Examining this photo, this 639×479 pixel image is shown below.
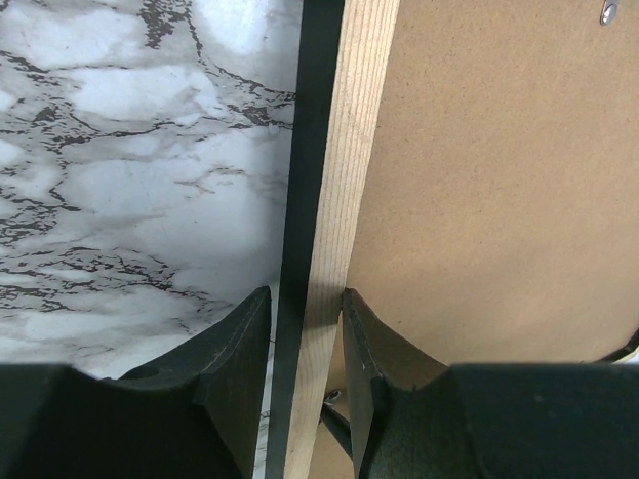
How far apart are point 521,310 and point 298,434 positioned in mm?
150

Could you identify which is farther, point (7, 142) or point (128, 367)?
point (128, 367)

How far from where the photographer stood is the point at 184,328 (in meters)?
0.142

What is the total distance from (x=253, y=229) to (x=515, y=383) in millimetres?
109

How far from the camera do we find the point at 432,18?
0.380ft

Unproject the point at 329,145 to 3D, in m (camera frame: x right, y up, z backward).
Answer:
(0.003, 0.025, -0.109)

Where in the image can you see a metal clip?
(608, 7)

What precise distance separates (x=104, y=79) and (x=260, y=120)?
0.130 feet

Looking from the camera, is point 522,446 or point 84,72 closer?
point 522,446

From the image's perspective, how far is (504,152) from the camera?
160 mm

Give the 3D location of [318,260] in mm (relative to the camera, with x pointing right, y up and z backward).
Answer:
(0, -6, -127)

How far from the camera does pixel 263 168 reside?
0.406ft

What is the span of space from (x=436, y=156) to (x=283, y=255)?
6.5 centimetres

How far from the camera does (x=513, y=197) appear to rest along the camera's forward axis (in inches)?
7.00

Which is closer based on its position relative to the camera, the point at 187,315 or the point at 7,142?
the point at 7,142

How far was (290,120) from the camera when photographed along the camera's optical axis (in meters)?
0.120

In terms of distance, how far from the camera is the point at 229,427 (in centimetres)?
7.5

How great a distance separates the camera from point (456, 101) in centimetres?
13.6
